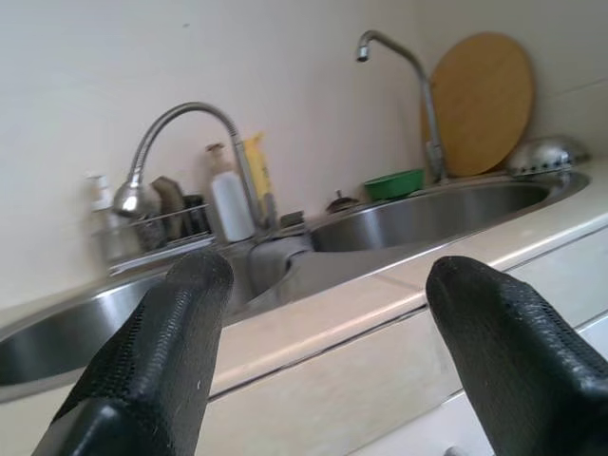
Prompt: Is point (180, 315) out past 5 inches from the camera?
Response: no

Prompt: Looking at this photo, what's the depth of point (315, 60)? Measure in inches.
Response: Point (315, 60) has a depth from the camera of 33.8 inches.

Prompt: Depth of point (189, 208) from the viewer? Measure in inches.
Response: Seen from the camera, point (189, 208) lies at a depth of 28.0 inches.

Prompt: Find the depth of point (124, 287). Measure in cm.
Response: The distance between the lens and point (124, 287) is 63.9 centimeters.

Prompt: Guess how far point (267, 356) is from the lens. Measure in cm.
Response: The range from the camera to point (267, 356) is 23.3 centimeters.

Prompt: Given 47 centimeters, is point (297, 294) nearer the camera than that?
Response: yes

